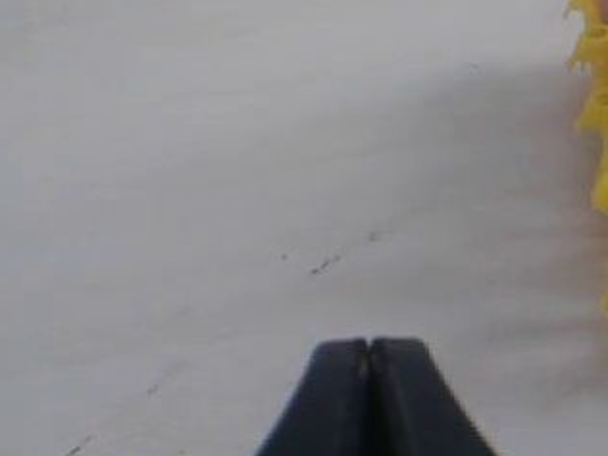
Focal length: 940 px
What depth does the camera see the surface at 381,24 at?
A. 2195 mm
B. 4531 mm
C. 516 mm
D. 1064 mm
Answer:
C
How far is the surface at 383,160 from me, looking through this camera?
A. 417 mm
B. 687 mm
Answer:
A
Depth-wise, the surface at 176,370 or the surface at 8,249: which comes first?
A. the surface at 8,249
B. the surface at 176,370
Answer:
B
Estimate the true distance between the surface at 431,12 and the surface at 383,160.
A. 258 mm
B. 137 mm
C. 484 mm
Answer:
B
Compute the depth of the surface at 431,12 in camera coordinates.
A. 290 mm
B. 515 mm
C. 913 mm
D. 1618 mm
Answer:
B
